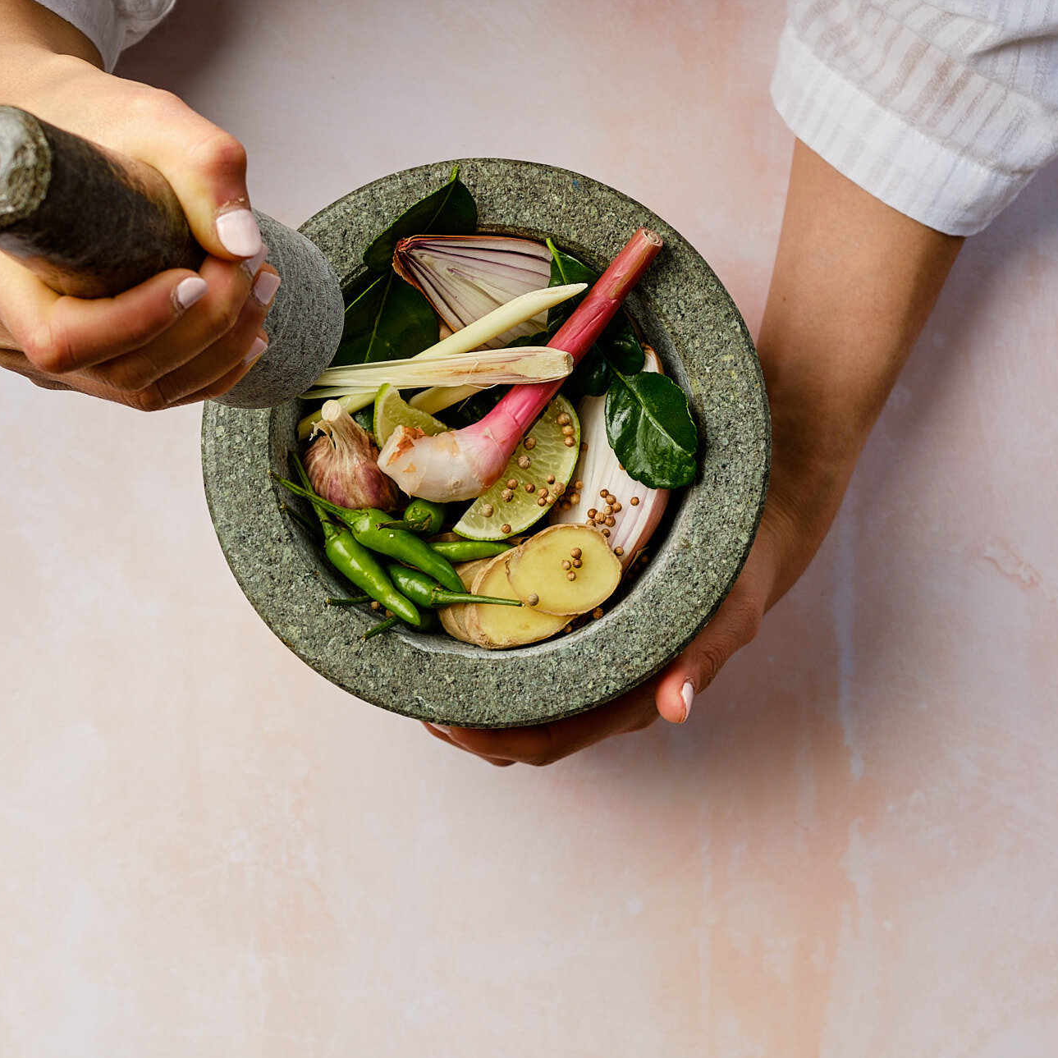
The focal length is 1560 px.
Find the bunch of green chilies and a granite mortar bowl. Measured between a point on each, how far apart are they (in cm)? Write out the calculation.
Bunch of green chilies: at (403, 554), depth ≈ 58.9 cm
Granite mortar bowl: at (673, 552), depth ≈ 58.1 cm
Gap in the image plane ≈ 10.1 cm
Depth gap = 58.9 − 58.1 = 0.8 cm
Straight-line distance = √(gap in the image plane² + depth gap²) = √(10.1² + 0.8²) = 10.1 cm
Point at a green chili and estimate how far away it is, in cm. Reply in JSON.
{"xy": [385, 536], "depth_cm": 58.9}
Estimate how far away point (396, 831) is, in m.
0.761
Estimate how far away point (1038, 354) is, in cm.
77.6
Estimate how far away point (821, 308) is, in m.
0.689
